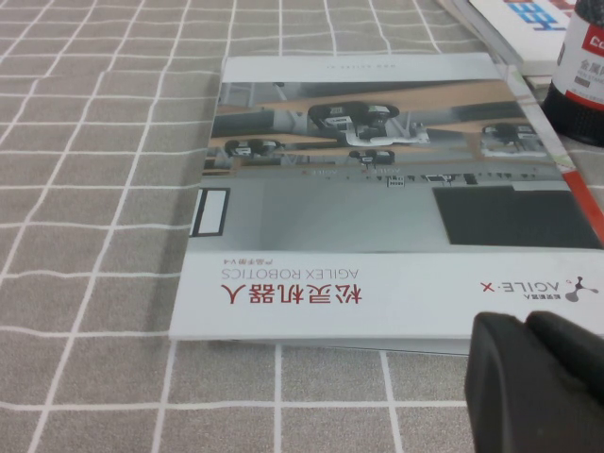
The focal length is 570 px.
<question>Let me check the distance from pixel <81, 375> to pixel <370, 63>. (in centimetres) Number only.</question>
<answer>31.1</answer>
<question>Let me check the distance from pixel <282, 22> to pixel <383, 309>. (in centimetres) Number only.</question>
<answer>38.1</answer>
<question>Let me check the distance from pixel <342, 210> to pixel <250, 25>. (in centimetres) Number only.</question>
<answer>31.4</answer>
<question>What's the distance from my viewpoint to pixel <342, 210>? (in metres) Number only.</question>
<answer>0.310</answer>
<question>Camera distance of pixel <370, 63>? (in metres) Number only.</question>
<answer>0.448</answer>
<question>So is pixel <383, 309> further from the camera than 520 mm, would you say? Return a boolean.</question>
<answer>false</answer>
